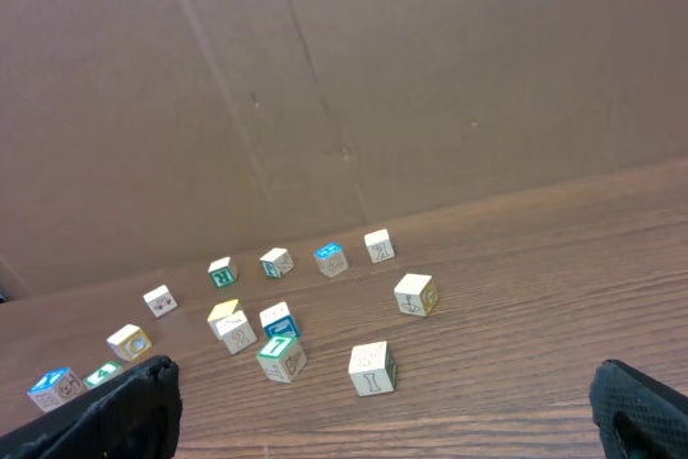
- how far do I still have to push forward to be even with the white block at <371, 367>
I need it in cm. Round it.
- 18 cm
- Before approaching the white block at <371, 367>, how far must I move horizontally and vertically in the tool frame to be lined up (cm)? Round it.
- 2 cm to the left; 16 cm down
